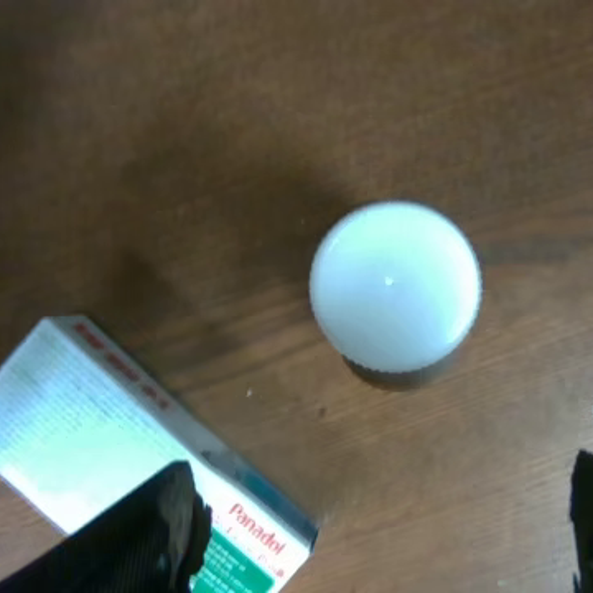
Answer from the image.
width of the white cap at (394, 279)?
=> ~30 mm
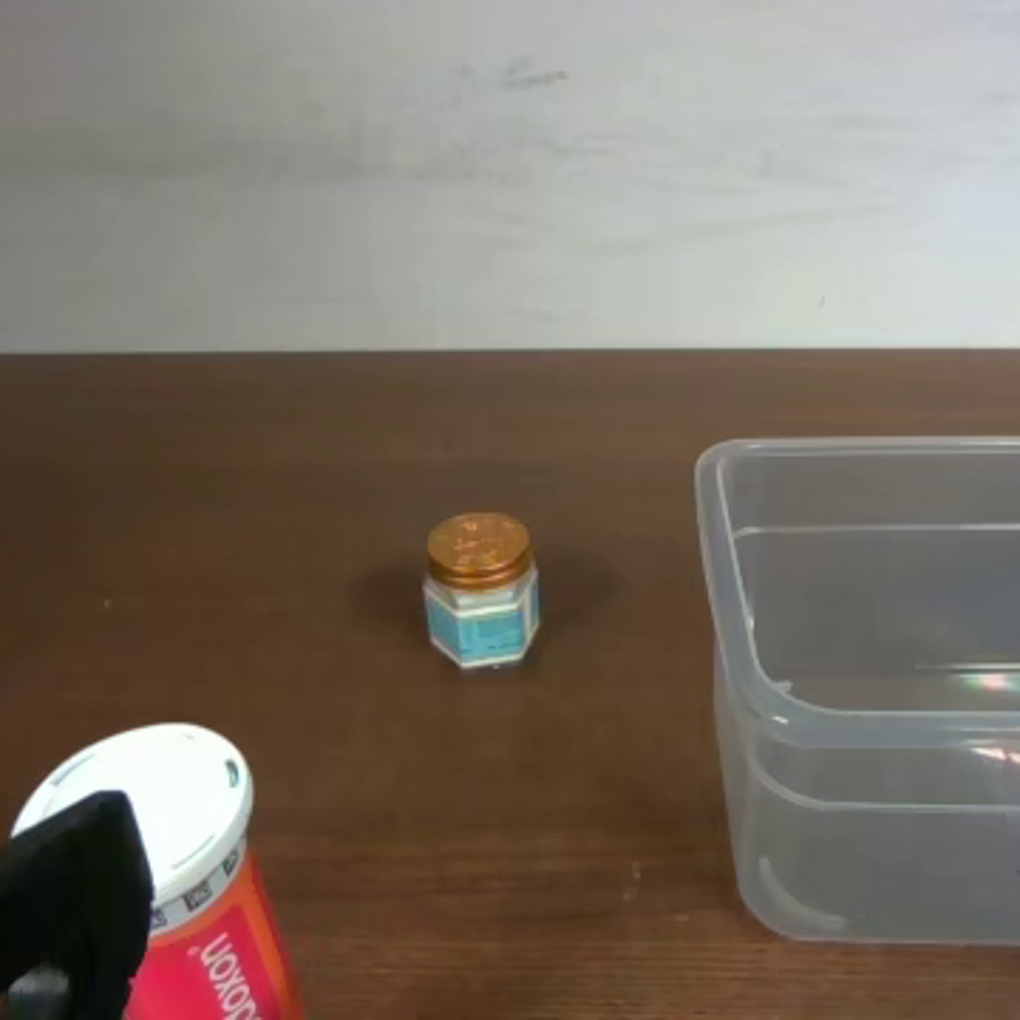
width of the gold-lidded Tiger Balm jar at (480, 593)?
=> ~41 mm
